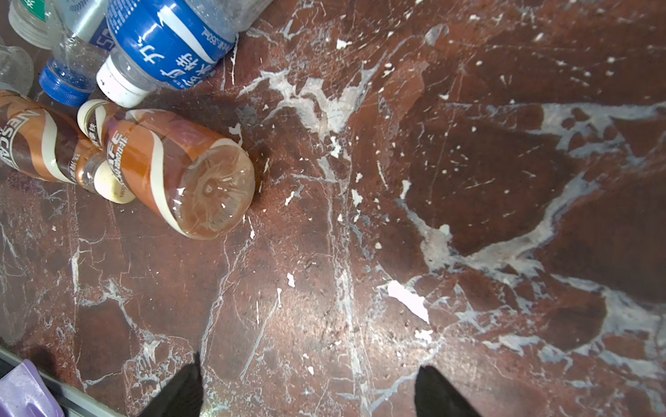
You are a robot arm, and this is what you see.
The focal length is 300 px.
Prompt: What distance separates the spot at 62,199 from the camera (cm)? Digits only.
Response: 28.0

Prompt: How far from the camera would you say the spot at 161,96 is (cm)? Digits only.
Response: 23.3

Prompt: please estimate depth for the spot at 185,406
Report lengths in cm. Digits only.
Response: 7.7

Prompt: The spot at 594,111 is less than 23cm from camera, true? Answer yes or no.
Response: Yes.

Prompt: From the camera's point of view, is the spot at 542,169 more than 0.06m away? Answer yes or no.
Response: Yes.

